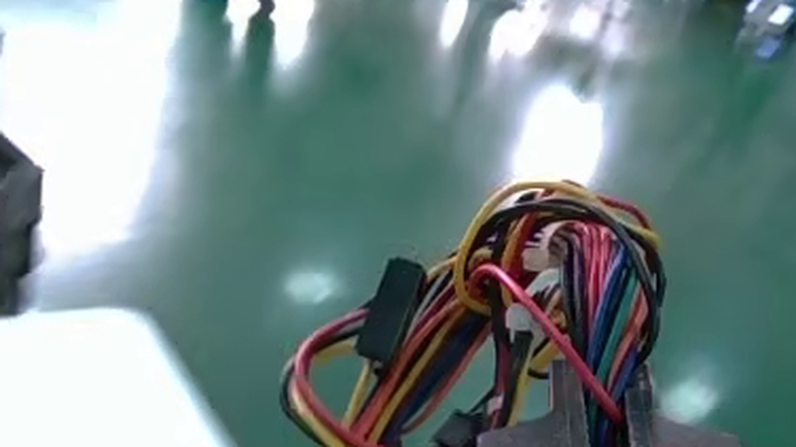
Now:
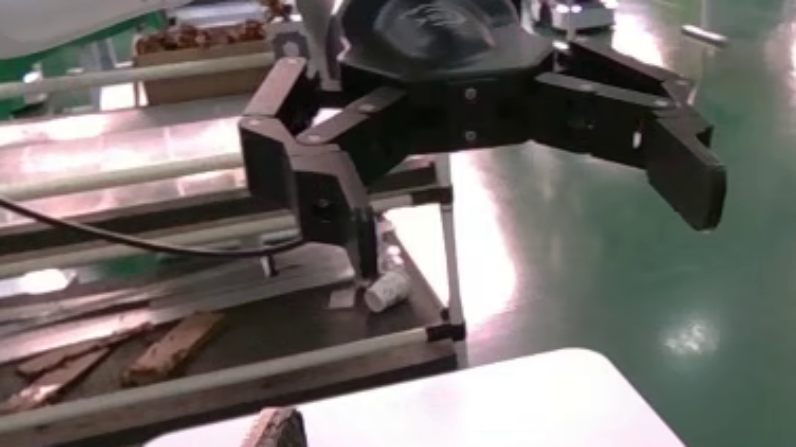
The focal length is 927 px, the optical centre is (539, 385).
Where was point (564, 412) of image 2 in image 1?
[88, 382]
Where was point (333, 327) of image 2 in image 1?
out of view
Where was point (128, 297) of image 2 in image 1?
out of view
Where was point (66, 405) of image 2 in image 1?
out of view
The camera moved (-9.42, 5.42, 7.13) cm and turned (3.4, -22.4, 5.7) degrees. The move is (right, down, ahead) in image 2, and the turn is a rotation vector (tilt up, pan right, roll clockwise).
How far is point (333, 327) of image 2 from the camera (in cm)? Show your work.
Match in image 1: out of view, so can't triangulate
Depth by eye ≈ 162.9 cm
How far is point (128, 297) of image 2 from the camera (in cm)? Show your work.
Match in image 1: out of view, so can't triangulate
Depth by eye ≈ 179.8 cm
